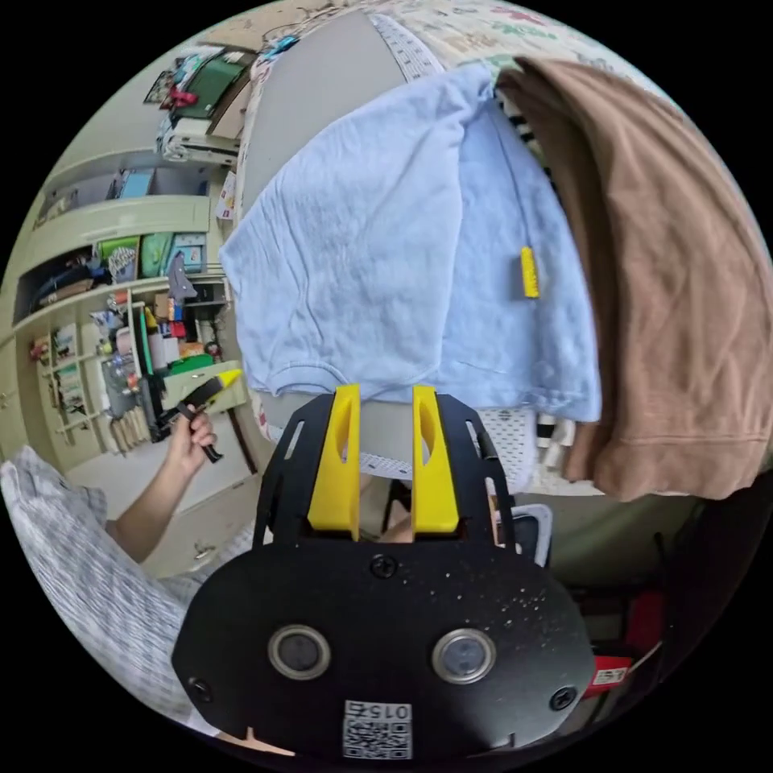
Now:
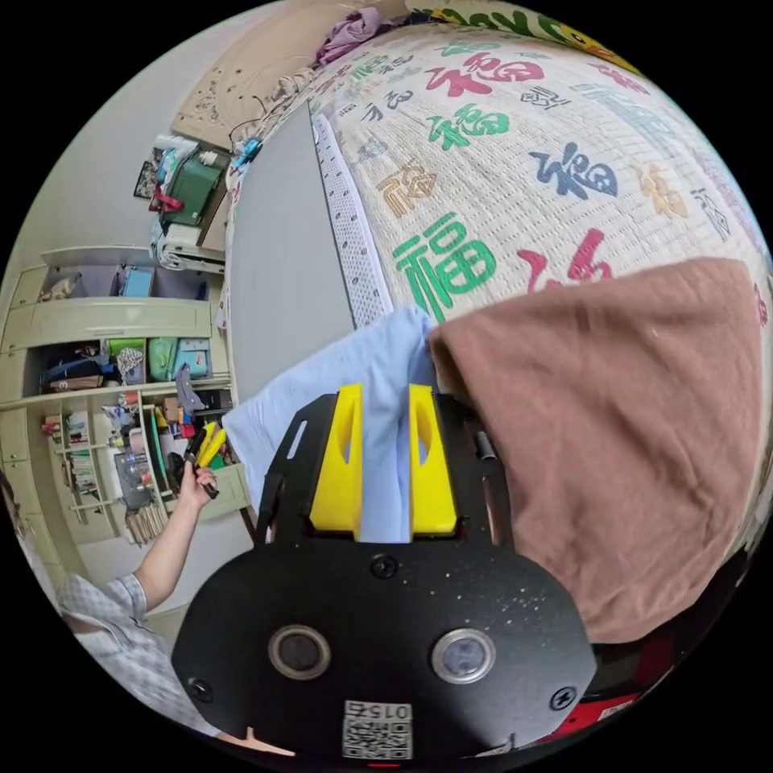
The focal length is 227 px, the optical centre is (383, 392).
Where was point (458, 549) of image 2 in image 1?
on the gripper
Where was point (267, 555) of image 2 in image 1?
on the gripper
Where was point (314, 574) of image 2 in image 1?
on the gripper
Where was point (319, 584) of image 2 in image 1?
on the gripper
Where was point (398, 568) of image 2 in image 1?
on the gripper
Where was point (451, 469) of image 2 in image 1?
on the gripper
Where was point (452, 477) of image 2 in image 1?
on the gripper
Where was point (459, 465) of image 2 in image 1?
on the gripper
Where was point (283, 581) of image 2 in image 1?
on the gripper
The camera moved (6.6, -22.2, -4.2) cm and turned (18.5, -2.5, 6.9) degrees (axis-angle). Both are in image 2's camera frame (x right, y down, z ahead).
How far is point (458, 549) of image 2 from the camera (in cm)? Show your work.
Match in image 1: it moves with the camera, so can't triangulate
Depth ≈ 4.8 cm
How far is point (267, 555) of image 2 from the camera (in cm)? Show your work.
Match in image 1: it moves with the camera, so can't triangulate
Depth ≈ 4.5 cm
